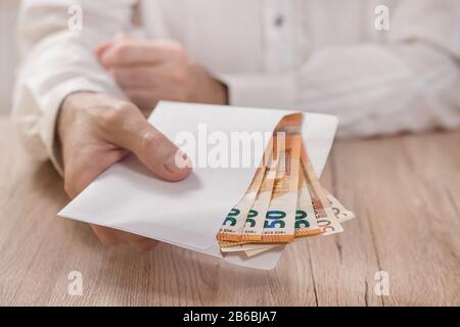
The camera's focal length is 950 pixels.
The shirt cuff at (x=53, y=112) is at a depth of 76 cm.
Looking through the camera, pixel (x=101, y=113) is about 70 cm away.
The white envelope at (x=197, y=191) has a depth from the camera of 65 cm.
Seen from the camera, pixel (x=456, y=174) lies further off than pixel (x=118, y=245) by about 11 cm.
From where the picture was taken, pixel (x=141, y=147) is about 66 cm away.
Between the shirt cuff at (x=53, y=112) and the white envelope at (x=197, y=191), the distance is 17 cm.
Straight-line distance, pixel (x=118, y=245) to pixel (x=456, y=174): 30 cm.
